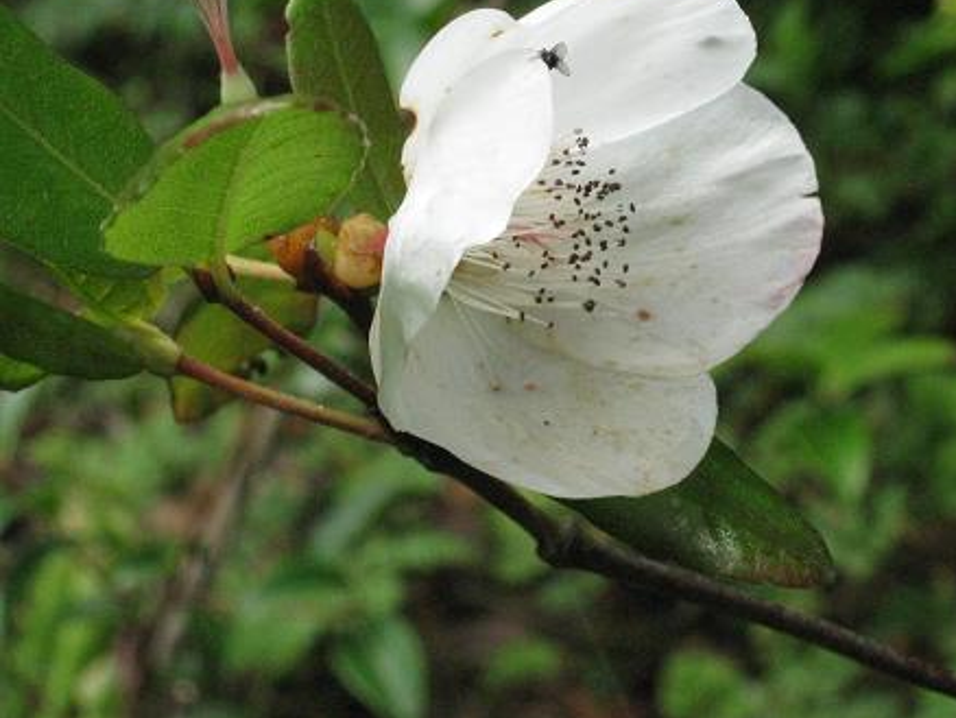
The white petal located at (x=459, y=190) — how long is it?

3.2 centimetres.

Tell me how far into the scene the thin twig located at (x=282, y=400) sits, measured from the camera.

21.6 centimetres.

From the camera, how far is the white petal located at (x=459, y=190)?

19.8 centimetres.

